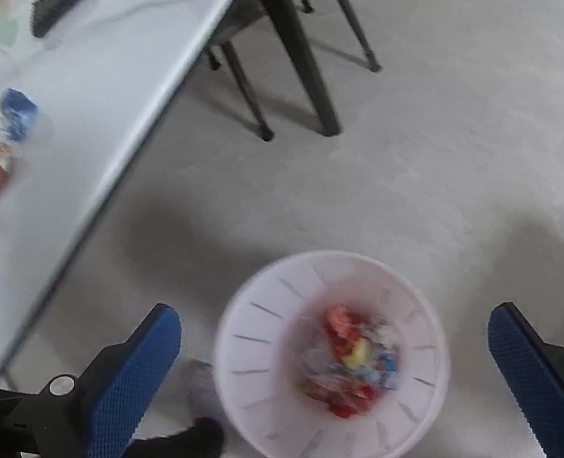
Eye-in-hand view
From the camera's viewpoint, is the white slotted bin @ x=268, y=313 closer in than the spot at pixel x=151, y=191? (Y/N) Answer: Y
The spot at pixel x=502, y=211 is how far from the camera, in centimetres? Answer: 86.6 cm, roughly.
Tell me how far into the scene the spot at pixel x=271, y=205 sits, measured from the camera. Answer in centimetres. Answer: Depth: 105.2 cm.
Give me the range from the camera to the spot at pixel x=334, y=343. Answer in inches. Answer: I'd say 22.5 in.
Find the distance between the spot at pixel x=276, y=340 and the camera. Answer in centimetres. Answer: About 53.1 cm from the camera.
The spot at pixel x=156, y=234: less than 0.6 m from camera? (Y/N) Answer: N
